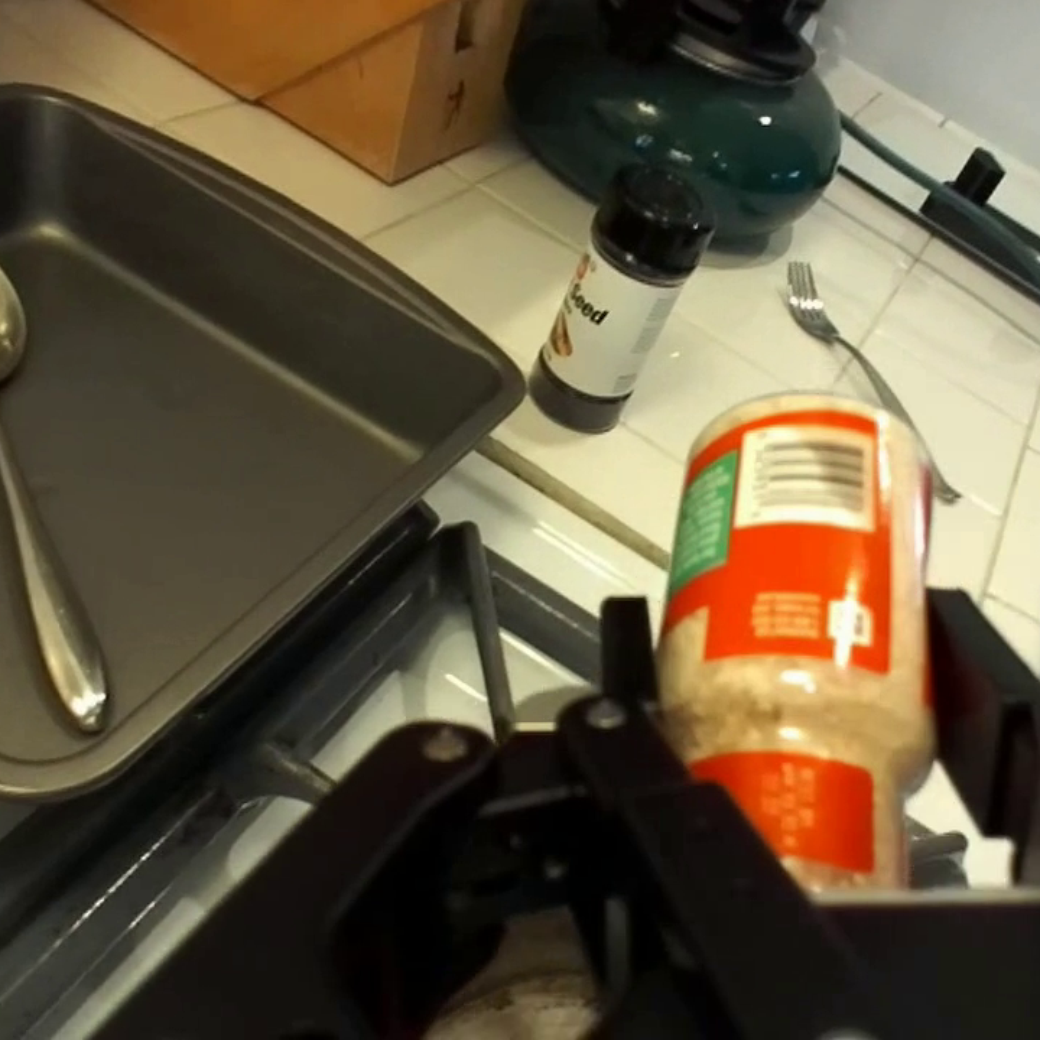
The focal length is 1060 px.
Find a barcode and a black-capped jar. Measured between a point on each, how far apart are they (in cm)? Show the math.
Barcode: pixel (805, 481), depth: about 15.7 cm
Black-capped jar: pixel (652, 226), depth: about 39.9 cm
Offset across the image: about 10.7 cm
Depth offset = 39.9 - 15.7 = 24.2 cm
Distance = sqrt(offset across the image^2 + depth offset^2) = sqrt(10.7^2 + 24.2^2) = 26.5 cm
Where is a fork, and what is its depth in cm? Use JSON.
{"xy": [805, 301], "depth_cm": 61.8}
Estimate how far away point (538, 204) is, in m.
0.599
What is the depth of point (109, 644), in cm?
29.7
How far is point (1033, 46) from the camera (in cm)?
89.7
